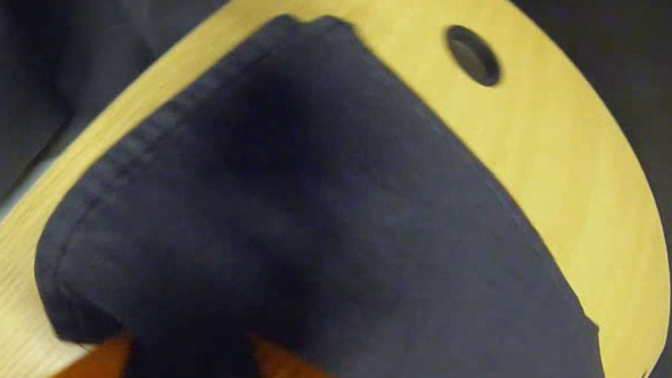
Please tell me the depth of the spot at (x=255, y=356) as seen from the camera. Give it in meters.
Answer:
Around 0.114 meters
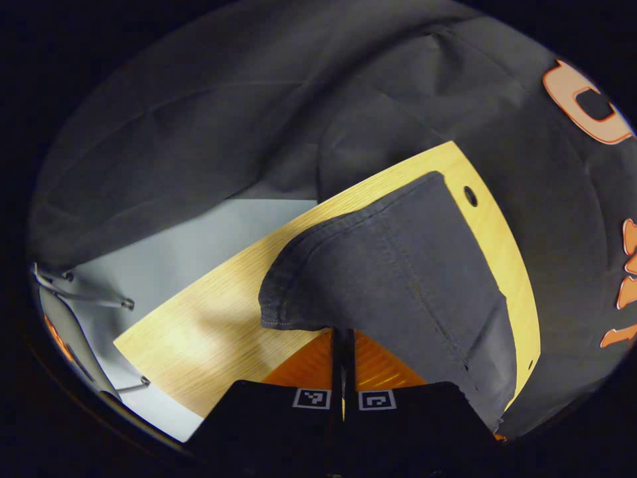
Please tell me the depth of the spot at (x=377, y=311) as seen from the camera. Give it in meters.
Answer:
Around 0.210 meters
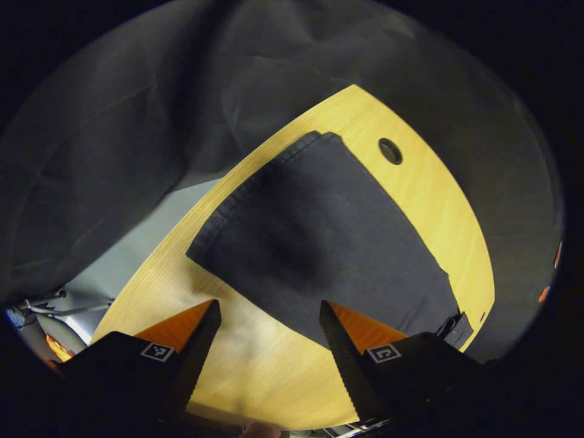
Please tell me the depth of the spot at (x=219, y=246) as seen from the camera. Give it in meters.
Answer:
Around 0.184 meters
